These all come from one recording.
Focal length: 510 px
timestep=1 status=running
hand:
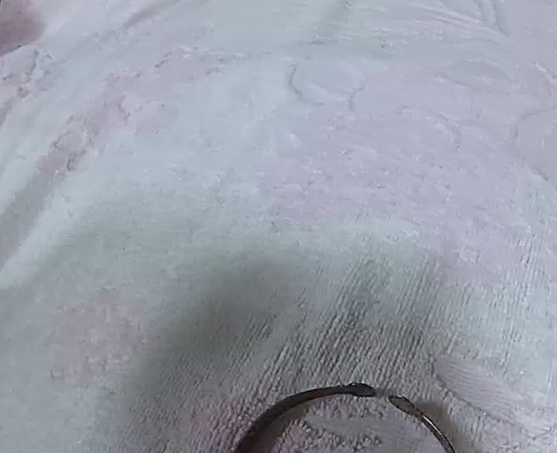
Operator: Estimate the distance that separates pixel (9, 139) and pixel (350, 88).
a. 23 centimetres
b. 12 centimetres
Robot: a. 23 centimetres
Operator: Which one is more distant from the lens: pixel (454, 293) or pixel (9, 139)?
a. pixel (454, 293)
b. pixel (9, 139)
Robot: b. pixel (9, 139)
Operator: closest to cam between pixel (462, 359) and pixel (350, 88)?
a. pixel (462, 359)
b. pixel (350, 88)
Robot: a. pixel (462, 359)
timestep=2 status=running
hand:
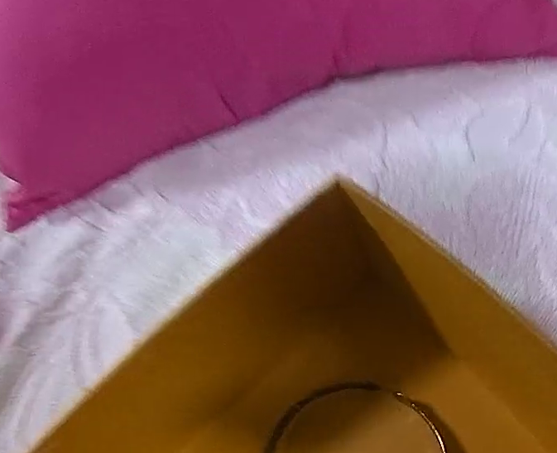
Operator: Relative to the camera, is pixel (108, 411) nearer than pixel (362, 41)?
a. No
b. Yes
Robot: b. Yes
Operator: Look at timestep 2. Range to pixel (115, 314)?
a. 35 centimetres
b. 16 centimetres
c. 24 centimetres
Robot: c. 24 centimetres
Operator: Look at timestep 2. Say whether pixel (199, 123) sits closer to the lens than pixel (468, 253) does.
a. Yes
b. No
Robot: b. No
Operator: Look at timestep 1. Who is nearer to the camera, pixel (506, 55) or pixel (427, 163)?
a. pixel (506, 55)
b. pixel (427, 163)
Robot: b. pixel (427, 163)
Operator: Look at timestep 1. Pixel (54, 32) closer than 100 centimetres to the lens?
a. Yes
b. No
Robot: a. Yes
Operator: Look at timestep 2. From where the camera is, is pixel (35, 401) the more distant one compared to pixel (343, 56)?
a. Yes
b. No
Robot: b. No
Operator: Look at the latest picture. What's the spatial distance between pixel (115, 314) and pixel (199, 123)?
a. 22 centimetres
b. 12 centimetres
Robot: b. 12 centimetres
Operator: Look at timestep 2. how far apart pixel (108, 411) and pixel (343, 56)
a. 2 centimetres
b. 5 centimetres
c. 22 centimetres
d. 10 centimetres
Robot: c. 22 centimetres
